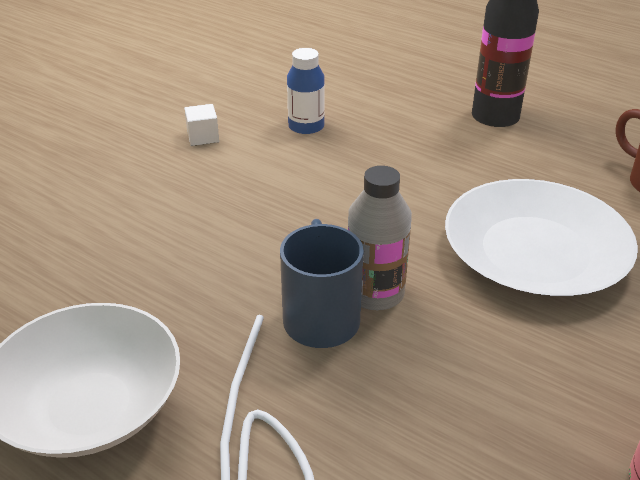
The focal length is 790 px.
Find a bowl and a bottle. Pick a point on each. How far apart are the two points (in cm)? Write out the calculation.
Bowl: pixel (84, 378), depth ≈ 65.1 cm
Bottle: pixel (382, 237), depth ≈ 66.7 cm
Gap across the image ≈ 27.2 cm
Depth gap = 66.7 - 65.1 = 1.6 cm
Distance = √(gap across the image² + depth gap²) = √(27.2² + 1.6²) = 27.2 cm
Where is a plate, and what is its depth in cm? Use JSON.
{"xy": [541, 237], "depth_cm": 79.6}
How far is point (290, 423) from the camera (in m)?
0.621
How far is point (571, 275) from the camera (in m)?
0.751
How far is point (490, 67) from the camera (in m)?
0.931
